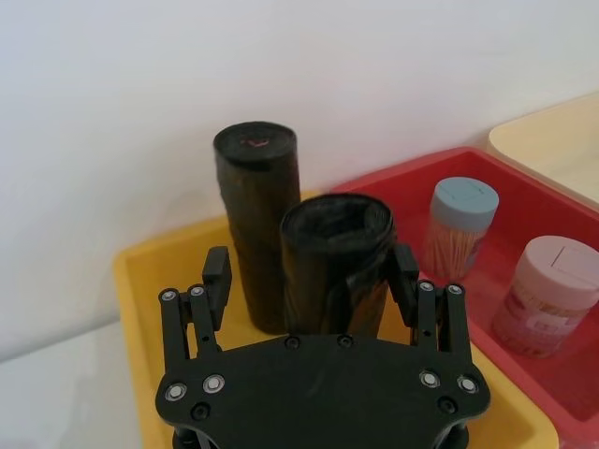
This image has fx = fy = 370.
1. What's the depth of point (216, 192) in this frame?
297 millimeters.
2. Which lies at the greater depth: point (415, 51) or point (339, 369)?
Point (415, 51).
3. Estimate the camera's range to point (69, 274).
274 millimeters.
